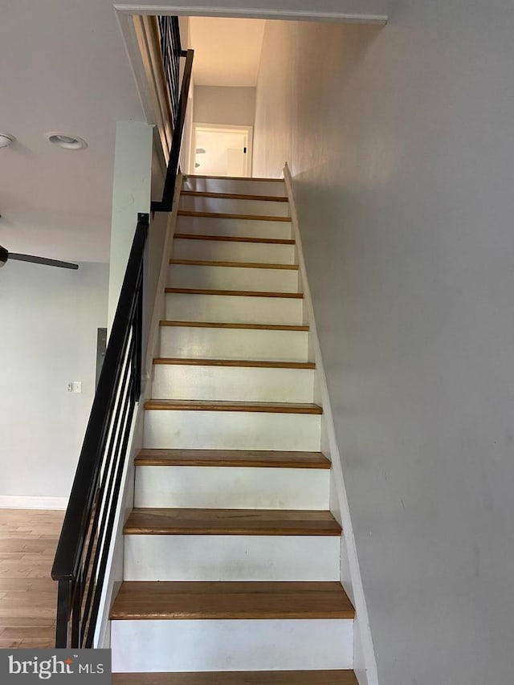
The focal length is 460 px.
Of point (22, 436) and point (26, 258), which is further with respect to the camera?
point (22, 436)

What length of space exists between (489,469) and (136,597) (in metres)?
1.21

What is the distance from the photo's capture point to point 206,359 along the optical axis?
7.60ft

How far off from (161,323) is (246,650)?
1.52 metres

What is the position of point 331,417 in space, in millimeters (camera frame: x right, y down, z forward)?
(312, 317, 1930)

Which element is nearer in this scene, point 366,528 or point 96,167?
point 366,528

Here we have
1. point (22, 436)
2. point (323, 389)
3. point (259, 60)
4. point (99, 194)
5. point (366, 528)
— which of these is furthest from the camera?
point (259, 60)

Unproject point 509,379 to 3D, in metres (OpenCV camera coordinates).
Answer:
(0.41, 0.06, 0.75)

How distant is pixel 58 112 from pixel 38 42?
1.31ft

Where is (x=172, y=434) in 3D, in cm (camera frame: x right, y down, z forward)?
(-37, 40, 199)

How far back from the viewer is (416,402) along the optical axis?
1.11m

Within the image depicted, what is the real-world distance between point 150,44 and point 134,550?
1768 mm

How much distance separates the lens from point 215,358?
2.43m

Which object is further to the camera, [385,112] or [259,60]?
[259,60]

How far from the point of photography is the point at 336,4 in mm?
1284

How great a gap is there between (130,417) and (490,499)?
1.32 meters

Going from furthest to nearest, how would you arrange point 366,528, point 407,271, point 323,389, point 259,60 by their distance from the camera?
1. point 259,60
2. point 323,389
3. point 366,528
4. point 407,271

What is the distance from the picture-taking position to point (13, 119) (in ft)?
5.96

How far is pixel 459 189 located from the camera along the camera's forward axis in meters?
0.91

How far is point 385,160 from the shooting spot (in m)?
1.36

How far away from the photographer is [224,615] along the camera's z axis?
1.42 metres

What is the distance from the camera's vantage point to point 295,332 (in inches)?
98.8

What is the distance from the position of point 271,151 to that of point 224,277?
255cm
